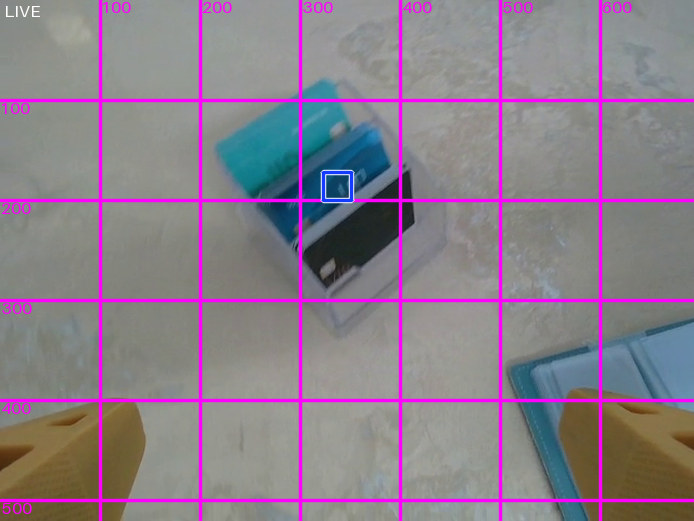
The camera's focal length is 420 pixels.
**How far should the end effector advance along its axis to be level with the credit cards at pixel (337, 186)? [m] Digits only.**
0.183

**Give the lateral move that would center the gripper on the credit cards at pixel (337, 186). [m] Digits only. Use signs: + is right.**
-0.005

